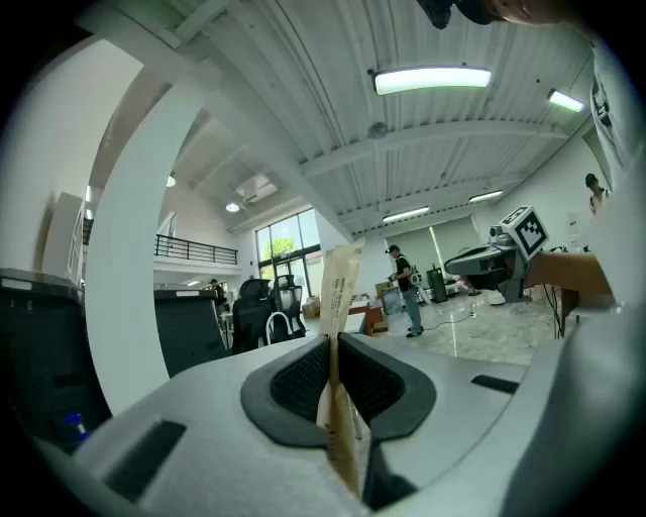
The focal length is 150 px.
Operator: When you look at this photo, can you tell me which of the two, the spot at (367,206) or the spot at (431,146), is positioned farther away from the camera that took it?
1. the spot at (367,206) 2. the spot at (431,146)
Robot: 1.
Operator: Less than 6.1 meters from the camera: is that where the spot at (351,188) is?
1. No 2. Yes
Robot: 2.
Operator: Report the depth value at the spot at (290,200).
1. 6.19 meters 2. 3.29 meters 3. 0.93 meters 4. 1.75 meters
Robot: 1.
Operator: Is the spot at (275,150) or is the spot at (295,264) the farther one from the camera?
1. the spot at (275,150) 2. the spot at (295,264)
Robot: 2.
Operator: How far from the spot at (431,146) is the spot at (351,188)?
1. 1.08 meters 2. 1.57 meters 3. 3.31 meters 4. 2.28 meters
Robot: 2.
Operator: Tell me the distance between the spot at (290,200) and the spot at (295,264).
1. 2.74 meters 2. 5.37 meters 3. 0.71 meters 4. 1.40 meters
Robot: 1.
